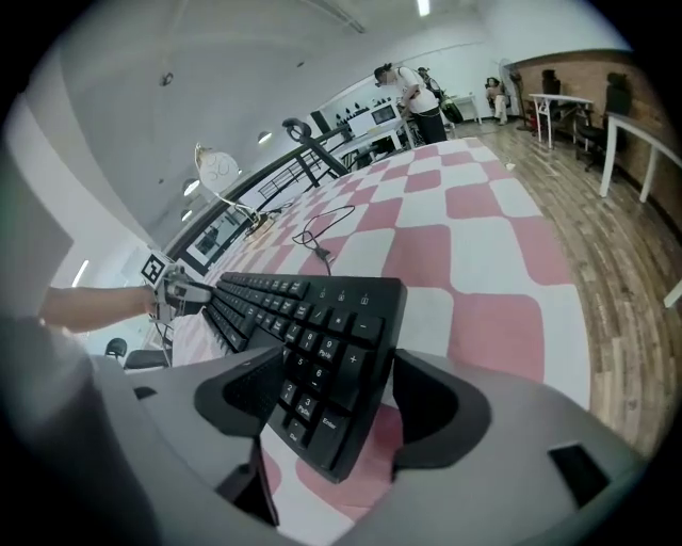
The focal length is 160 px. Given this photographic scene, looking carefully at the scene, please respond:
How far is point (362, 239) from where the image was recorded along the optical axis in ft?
0.74

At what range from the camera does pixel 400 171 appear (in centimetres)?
33.1

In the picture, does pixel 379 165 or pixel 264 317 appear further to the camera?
pixel 379 165

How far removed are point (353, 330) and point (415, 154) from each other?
0.49 m

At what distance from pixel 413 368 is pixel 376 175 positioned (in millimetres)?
436

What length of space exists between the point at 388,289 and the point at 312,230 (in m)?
0.27

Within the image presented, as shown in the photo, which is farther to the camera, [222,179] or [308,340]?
[222,179]

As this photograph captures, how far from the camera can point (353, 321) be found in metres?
0.11

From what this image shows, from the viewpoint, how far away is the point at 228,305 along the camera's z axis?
0.21 m

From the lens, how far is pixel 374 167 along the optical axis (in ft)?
1.44

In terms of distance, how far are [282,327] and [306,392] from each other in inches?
2.16

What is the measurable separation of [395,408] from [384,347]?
0.05 meters

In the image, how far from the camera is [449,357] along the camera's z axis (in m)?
0.09

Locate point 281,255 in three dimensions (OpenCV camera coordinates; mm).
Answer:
(-125, -33, 341)

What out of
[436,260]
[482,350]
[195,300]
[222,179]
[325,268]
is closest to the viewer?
[482,350]

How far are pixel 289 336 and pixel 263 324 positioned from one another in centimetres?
3.8

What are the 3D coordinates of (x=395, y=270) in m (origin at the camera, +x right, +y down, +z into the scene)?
(0.059, 0.000, 0.163)

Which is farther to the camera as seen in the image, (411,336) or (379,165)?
(379,165)

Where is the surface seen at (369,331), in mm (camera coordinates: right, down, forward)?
(20, 40, 101)

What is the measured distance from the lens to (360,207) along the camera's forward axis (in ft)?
0.98

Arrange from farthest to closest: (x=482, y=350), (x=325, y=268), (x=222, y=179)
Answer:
(x=222, y=179), (x=325, y=268), (x=482, y=350)

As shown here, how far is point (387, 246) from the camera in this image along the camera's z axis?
0.631 ft

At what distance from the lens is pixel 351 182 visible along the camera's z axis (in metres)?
0.44
